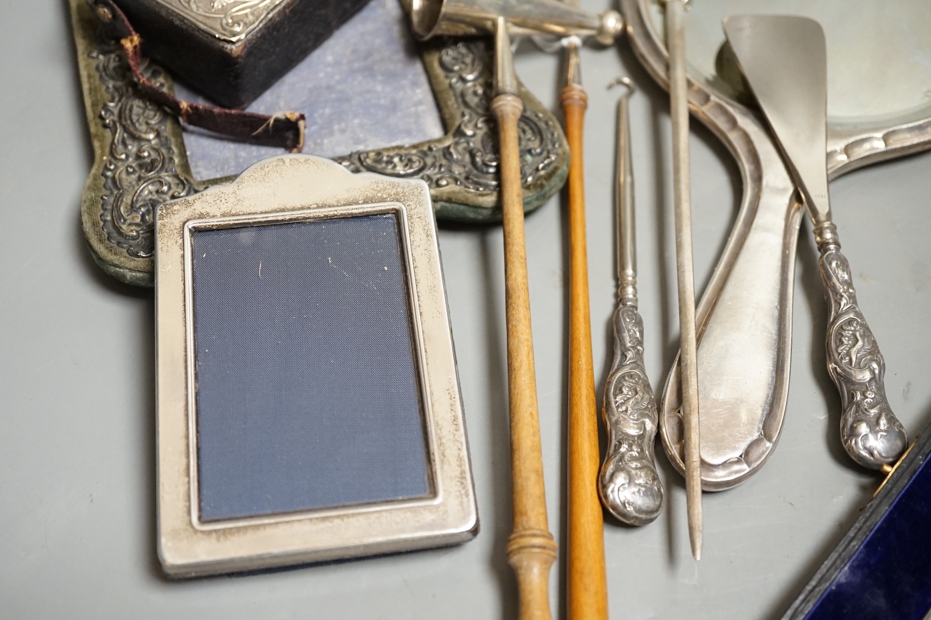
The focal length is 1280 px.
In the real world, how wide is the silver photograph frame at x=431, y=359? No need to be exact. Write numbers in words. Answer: Eleven centimetres.
